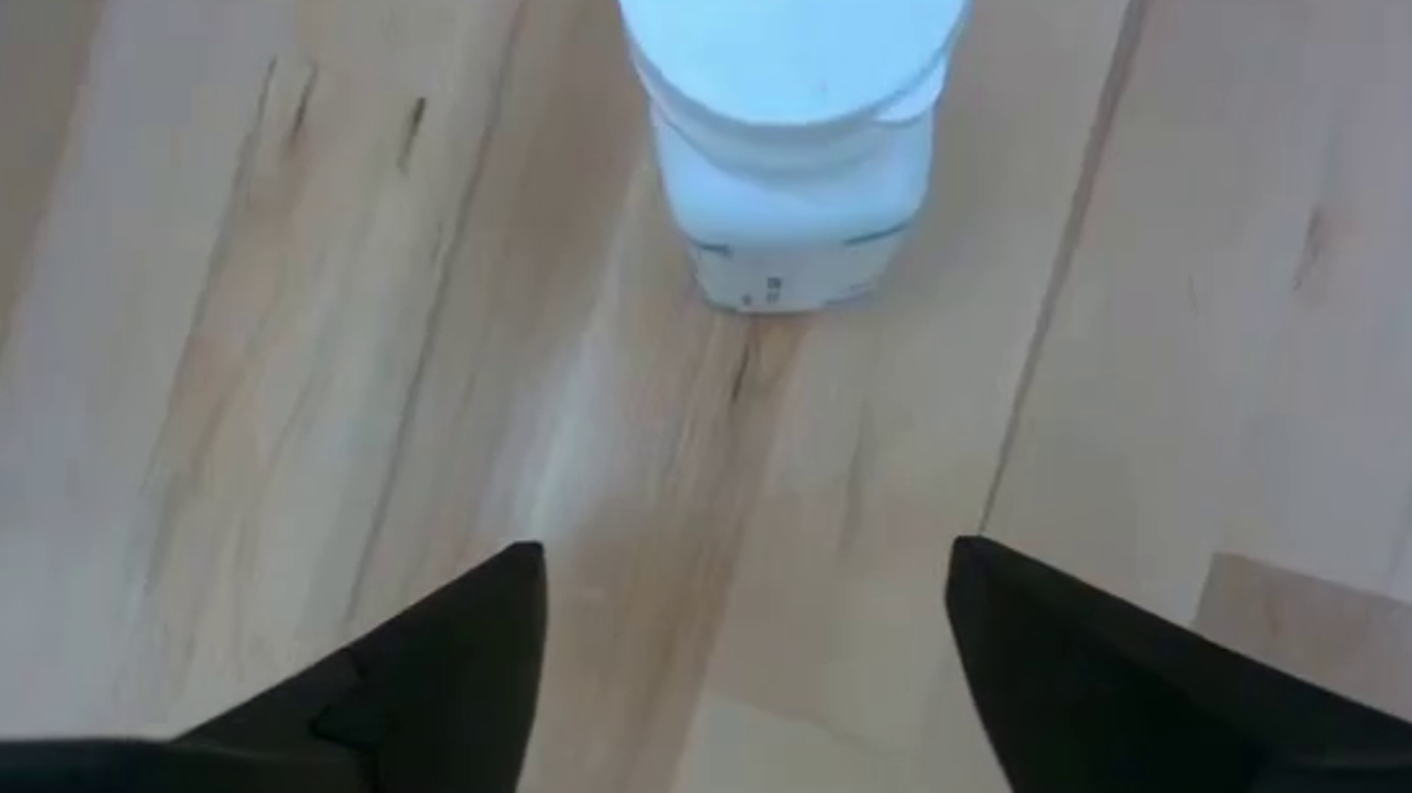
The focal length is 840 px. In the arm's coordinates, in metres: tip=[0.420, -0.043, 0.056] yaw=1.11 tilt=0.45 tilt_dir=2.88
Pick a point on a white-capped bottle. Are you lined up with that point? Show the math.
White-capped bottle: at (797, 104)
Spot straight below the gripper: (750, 555)
Error right in the image: about 0.006 m
Error up in the image: about 0.051 m
Image right, in the arm's axes = (cos(yaw), sin(yaw)) = (cos(1.11), sin(1.11)) = (0.445, 0.896)
Image up, in the arm's axes = (-sin(yaw), cos(yaw)) = (-0.896, 0.445)
Move = error right * image right + error up * image up = 0.006 * (0.445, 0.896) + 0.051 * (-0.896, 0.445) = (-0.043, 0.028) m
New position = tip + move = (0.420, -0.043) + (-0.043, 0.028) = (0.377, -0.015) m
Distance to move = sqrt((-0.043)^2 + 0.028^2) = 0.051 m
Lined up (within 0.02 m)? 0.051 >= 0.02, so no
